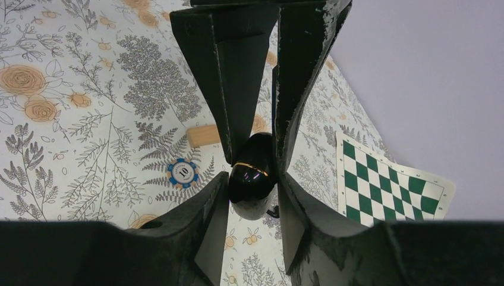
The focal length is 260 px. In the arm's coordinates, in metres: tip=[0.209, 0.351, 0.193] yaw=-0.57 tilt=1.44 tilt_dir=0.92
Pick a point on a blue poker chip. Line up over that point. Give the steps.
Blue poker chip: pixel (182, 174)
Where the gripper would land: (253, 177)
Gap right in the picture ≈ 0.004 m
Gap up in the picture ≈ 0.076 m
Picture right, in the arm's axes = (cos(yaw), sin(yaw)) = (cos(-0.57), sin(-0.57)) = (0.842, -0.540)
Picture up, in the arm's axes = (-sin(yaw), cos(yaw)) = (0.540, 0.842)
Move = gap right × picture right + gap up × picture up = 0.004 × (0.842, -0.540) + 0.076 × (0.540, 0.842) = (0.044, 0.062) m
Goal = tip + move = (0.209, 0.351) + (0.044, 0.062) = (0.253, 0.413) m
Length of the move = √(0.044² + 0.062²) = 0.076 m
Already lined up (within 0.02 m)? 0.076 ≥ 0.02, so no
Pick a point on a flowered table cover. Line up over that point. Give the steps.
Flowered table cover: pixel (102, 102)
Where the gripper would land: (253, 177)
Gap right in the picture ≈ -0.107 m
Gap up in the picture ≈ 0.146 m
Picture right, in the arm's axes = (cos(yaw), sin(yaw)) = (cos(-0.57), sin(-0.57)) = (0.842, -0.540)
Picture up, in the arm's axes = (-sin(yaw), cos(yaw)) = (0.540, 0.842)
Move = gap right × picture right + gap up × picture up = -0.107 × (0.842, -0.540) + 0.146 × (0.540, 0.842) = (-0.011, 0.181) m
Goal = tip + move = (0.209, 0.351) + (-0.011, 0.181) = (0.198, 0.532) m
Length of the move = √((-0.011)² + 0.181²) = 0.181 m
Already lined up (within 0.02 m)? 0.181 ≥ 0.02, so no
